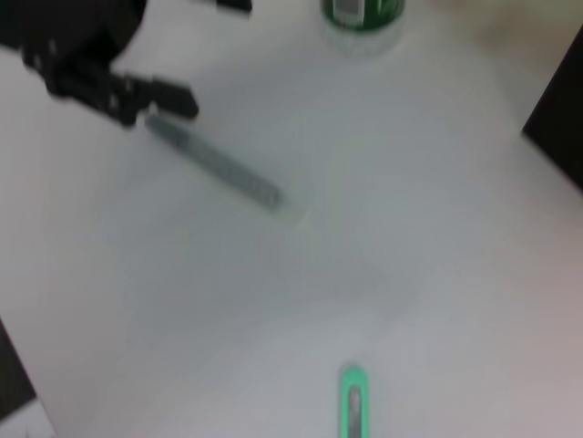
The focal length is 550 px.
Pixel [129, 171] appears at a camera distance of 0.373 m.
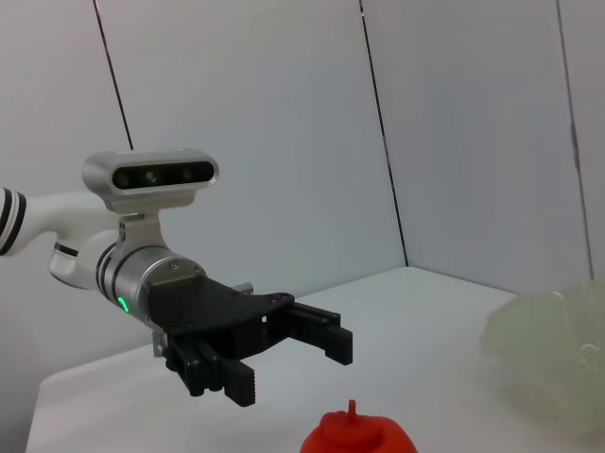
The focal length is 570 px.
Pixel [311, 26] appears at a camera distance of 0.906 m.
